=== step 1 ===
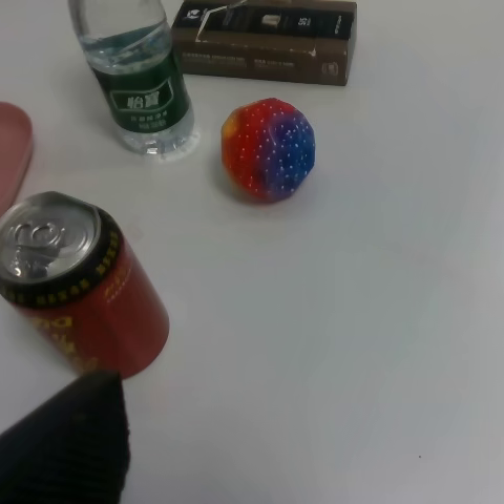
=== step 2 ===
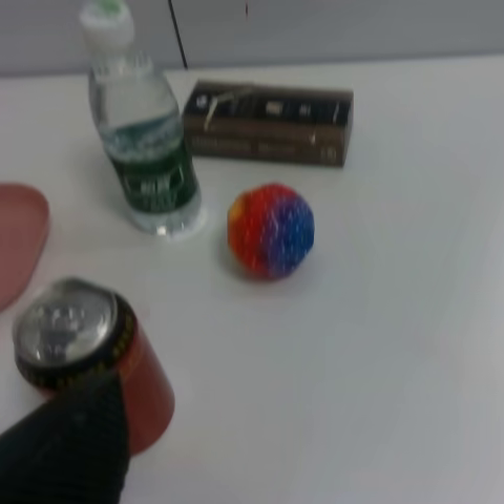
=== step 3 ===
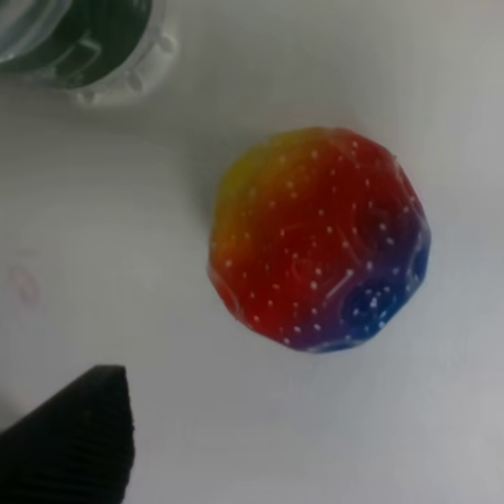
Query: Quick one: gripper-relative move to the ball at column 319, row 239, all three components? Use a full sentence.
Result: My fingers reach the ball at column 319, row 239 once I move 8 millimetres to the left, 17 millimetres up and 51 millimetres forward.
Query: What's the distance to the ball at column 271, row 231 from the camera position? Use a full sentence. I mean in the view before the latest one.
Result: In camera coordinates, the ball at column 271, row 231 has a depth of 452 millimetres.
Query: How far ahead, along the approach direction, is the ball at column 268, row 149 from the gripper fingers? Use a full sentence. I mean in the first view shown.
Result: Ignoring sideways offset, the ball at column 268, row 149 is ahead of the fingertips along the approach axis by 317 millimetres.
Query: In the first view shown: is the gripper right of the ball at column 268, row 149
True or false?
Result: true
